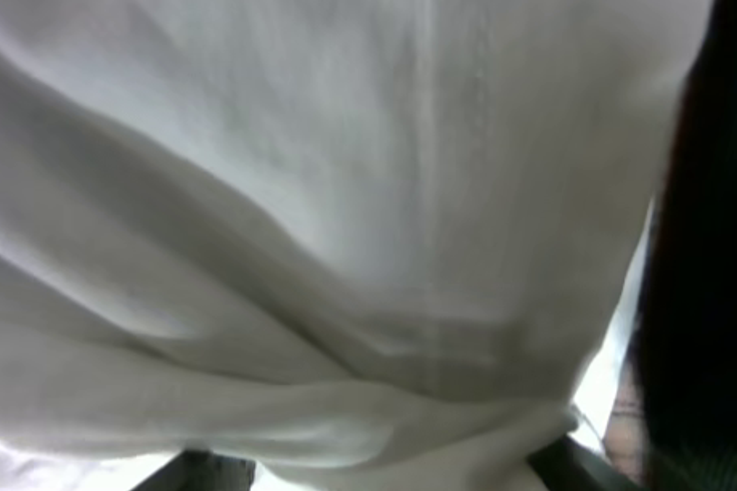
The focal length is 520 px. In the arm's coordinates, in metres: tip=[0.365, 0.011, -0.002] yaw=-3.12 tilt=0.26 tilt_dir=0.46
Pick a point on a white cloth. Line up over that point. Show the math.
White cloth: pixel (267, 191)
Where the gripper would land: (387, 452)
Error right in the image ≈ -0.019 m
Error up in the image ≈ 0.048 m
Image right, in the arm's axes = (cos(yaw), sin(yaw)) = (cos(-3.12), sin(-3.12)) = (-1.000, -0.022)
Image up, in the arm's axes = (-sin(yaw), cos(yaw)) = (0.022, -1.000)
Move = error right * image right + error up * image up = -0.019 * (-1.000, -0.022) + 0.048 * (0.022, -1.000) = (0.020, -0.048) m
Goal = tip + move = (0.365, 0.011) + (0.020, -0.048) = (0.385, -0.037) m
Length of the move = sqrt(0.020^2 + (-0.048)^2) = 0.052 m
Already lined up (within 0.02 m)? 0.052 >= 0.02, so no
